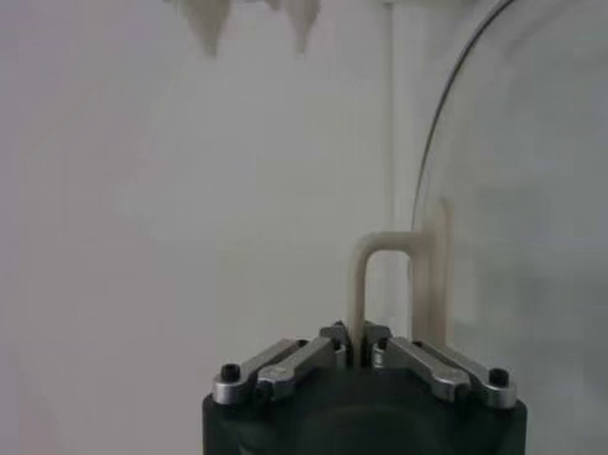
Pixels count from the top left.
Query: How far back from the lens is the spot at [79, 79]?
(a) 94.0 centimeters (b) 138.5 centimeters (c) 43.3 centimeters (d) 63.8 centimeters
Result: c
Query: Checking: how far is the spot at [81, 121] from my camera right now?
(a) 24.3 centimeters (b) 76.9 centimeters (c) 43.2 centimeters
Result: c
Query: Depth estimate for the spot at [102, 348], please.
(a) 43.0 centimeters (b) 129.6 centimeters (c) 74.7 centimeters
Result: a
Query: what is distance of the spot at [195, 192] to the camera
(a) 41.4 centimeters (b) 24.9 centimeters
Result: a
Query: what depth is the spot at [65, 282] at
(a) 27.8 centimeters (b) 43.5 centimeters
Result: b
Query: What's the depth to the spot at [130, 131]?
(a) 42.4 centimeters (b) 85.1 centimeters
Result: a
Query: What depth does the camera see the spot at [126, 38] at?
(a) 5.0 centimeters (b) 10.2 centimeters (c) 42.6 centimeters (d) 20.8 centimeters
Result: c
